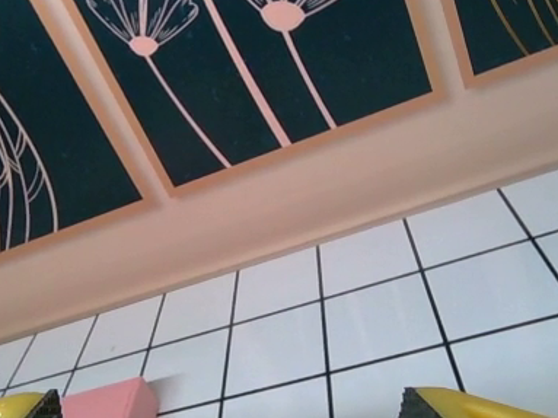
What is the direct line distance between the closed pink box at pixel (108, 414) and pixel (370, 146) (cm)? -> 38.8 cm
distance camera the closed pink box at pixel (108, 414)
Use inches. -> 19.3 in
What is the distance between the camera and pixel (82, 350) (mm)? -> 669 mm
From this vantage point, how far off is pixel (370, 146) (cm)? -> 65.2 cm
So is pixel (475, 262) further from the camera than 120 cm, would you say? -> no
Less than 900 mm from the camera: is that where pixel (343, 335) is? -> yes
